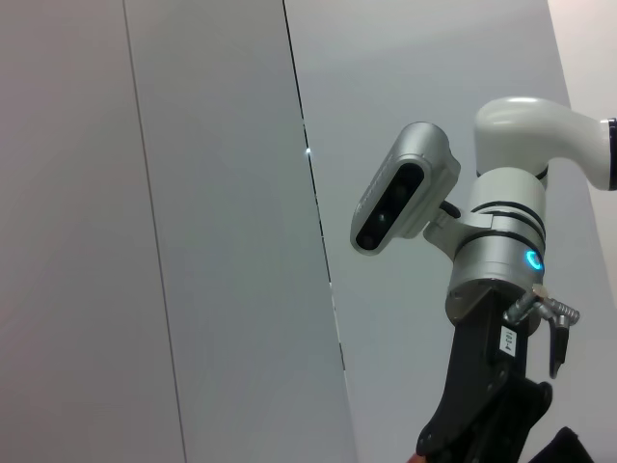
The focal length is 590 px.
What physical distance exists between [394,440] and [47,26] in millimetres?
769

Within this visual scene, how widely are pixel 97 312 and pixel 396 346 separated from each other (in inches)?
21.36

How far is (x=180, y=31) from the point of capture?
2.497 feet

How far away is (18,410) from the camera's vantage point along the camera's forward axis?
46.8 cm

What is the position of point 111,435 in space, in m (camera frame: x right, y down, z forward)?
(-0.174, 0.184, 0.542)

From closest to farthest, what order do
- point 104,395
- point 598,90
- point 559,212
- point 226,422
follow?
point 104,395, point 226,422, point 559,212, point 598,90

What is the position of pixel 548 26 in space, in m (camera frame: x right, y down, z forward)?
(0.361, -0.305, 0.872)

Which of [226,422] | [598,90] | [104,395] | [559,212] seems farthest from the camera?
[598,90]

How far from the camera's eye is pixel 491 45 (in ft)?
2.956

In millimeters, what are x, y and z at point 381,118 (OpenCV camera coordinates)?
(130, -191, 969)

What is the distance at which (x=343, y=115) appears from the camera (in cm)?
99.8

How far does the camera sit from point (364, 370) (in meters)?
0.980

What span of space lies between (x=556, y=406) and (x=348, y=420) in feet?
1.057

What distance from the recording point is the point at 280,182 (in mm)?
924

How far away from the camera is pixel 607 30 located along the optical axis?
105.7 centimetres

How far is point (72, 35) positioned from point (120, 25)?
81 mm

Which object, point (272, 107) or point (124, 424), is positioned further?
point (272, 107)

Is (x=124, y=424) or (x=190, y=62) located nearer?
(x=124, y=424)

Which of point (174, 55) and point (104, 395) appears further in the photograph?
point (174, 55)

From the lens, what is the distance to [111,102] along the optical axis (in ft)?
2.042

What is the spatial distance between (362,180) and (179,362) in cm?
47.2

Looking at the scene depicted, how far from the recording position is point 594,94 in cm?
106.2

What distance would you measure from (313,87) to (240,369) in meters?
0.520
